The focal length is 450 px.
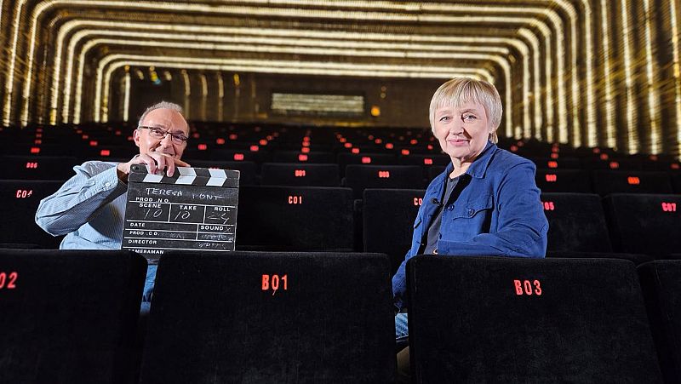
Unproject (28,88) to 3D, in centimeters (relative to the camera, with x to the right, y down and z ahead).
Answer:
(-640, -213, 928)

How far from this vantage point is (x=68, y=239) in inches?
65.7

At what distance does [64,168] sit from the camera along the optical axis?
9.64 feet

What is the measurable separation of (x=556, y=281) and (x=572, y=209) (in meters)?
1.33

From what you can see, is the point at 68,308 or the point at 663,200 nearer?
the point at 68,308

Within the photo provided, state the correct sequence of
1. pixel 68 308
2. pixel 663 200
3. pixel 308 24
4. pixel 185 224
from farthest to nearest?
pixel 308 24 → pixel 663 200 → pixel 185 224 → pixel 68 308

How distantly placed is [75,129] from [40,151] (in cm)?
353

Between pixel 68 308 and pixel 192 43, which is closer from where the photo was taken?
pixel 68 308

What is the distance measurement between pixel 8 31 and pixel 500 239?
34.2 ft

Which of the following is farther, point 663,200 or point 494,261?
point 663,200

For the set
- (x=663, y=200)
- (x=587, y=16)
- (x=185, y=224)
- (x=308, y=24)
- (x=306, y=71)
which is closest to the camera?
(x=185, y=224)

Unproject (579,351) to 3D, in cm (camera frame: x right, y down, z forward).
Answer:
(52, 35, 98)

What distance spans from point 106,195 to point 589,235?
209 cm

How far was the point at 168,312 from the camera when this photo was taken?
961 mm

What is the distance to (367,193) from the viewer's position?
221 cm

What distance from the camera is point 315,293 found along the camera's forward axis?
1.01m

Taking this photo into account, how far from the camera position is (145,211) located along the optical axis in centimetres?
142

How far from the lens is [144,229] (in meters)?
1.43

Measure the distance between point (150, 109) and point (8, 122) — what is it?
859cm

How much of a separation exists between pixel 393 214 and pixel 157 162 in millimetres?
1108

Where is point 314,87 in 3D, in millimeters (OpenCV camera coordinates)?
(-843, -3400, 14703)

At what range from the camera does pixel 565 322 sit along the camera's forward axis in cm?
101

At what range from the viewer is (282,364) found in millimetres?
946
